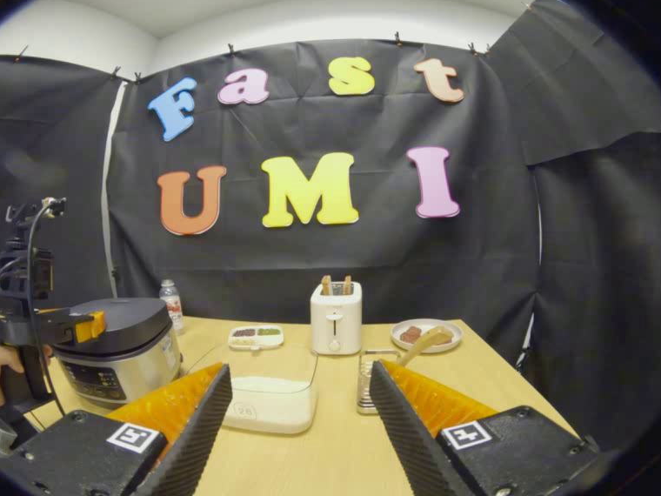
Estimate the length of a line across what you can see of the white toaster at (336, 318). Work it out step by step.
Physical size ≈ 12.4 cm
Edge pixels: (310, 318), (361, 318)
Size in the image = 361 − 310 = 51 px
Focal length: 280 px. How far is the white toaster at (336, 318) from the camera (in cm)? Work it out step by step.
Distance = focal length × physical size ÷ size in the image = 280 × 12.4 ÷ 51 = 68.1 cm
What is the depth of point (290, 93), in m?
1.00
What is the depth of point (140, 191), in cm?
110.8
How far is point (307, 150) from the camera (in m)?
1.02
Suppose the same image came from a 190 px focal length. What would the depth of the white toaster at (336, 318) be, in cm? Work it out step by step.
Distance = focal length × physical size ÷ size in the image = 190 × 12.4 ÷ 51 = 46.2 cm
